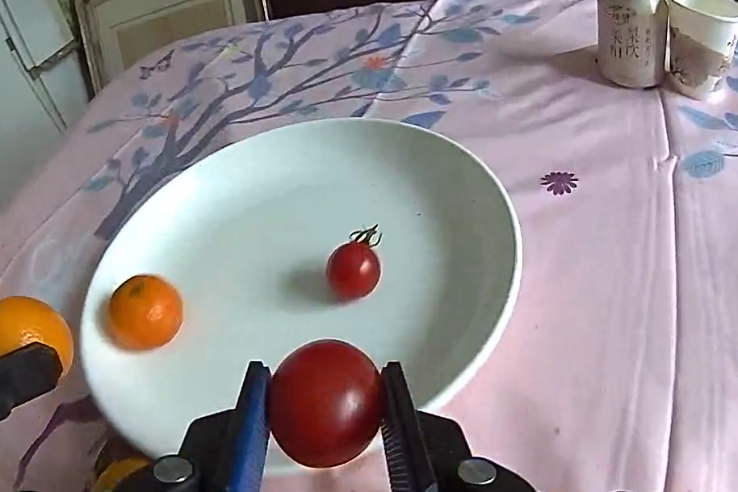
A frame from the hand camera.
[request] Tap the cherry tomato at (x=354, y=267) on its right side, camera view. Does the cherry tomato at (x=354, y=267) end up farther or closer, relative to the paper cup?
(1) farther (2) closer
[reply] 1
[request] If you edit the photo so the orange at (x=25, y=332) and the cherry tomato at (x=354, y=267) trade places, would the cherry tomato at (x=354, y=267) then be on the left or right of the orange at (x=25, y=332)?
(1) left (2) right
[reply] 1
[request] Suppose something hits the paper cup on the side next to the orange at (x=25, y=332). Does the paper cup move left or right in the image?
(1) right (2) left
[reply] 1
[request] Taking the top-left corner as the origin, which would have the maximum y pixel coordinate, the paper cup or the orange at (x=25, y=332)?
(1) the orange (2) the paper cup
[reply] 1
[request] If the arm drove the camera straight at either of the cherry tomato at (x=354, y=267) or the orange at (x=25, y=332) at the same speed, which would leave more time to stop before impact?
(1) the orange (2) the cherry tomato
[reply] 2
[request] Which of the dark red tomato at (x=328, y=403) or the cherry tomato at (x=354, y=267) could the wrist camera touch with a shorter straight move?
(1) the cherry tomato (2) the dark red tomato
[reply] 2
